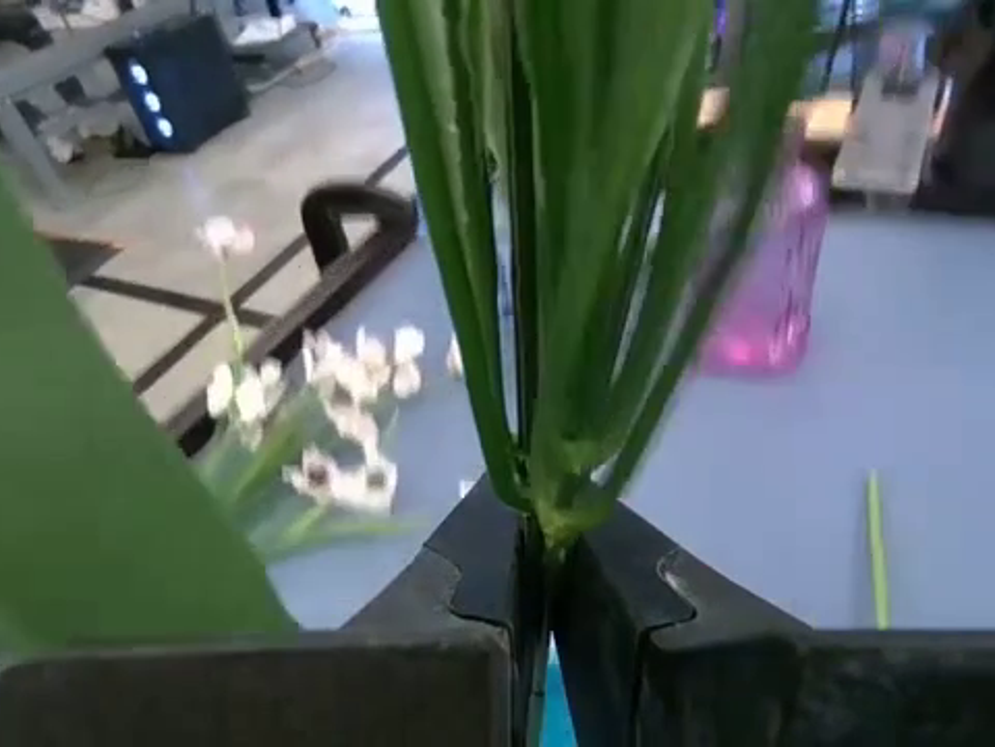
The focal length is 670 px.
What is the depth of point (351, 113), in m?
3.083
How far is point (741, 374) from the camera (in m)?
0.356
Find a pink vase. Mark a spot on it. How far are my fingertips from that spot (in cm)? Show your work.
Where the fingertips would meet: pixel (533, 497), depth ≈ 11.0 cm
Pink vase: pixel (757, 343), depth ≈ 34.7 cm
Forward = object depth - fingertip depth = 34.7 - 11.0 = 23.7 cm
Right of the fingertips ≈ 13.9 cm
Down from the fingertips ≈ -3.8 cm
Straight-line distance = √(forward² + right² + down²) = √(23.7² + 13.9² + (-3.8)²) = 27.7 cm
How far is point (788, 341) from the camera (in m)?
0.346
